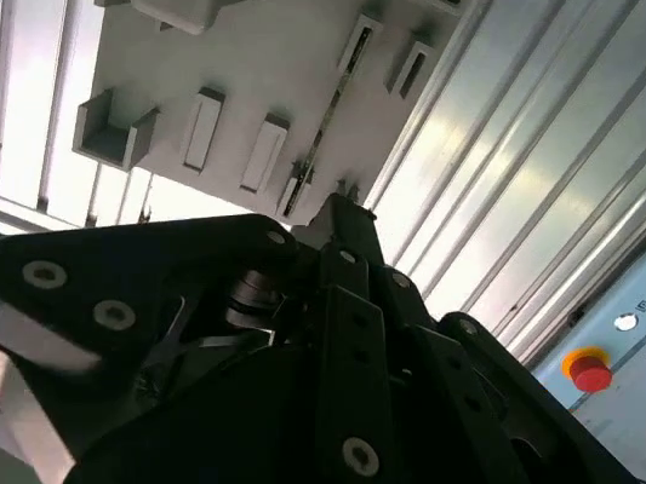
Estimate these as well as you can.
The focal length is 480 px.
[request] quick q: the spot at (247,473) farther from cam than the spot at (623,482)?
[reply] no
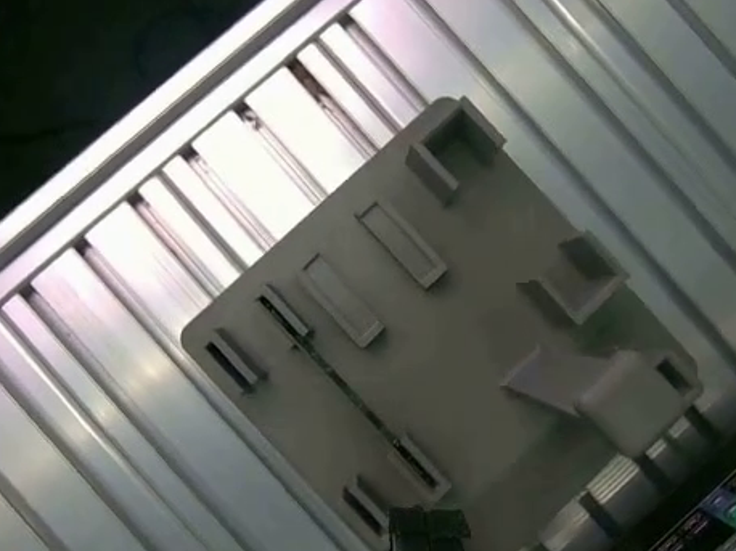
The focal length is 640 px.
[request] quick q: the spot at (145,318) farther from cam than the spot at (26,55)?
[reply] no
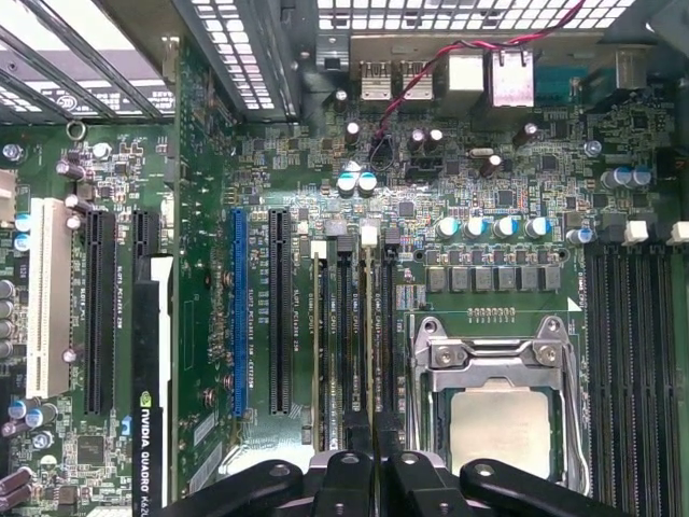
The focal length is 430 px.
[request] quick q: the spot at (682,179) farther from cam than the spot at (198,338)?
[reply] yes
